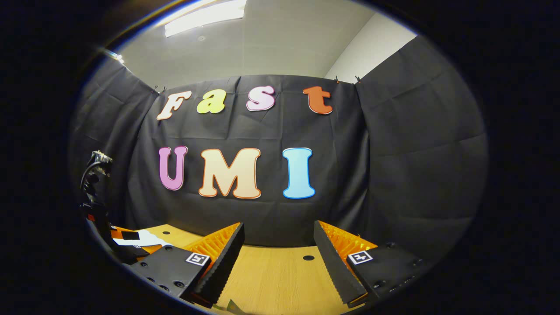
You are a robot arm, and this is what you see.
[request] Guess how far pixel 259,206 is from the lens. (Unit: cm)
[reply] 71.6 centimetres.
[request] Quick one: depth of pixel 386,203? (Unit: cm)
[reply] 61.8 centimetres.
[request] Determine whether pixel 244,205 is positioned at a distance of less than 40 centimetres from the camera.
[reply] No.
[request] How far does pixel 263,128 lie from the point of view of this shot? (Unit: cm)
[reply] 82.2 centimetres.
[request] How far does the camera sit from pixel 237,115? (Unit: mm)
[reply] 840 millimetres.
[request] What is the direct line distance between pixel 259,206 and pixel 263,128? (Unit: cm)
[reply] 51.1 centimetres.
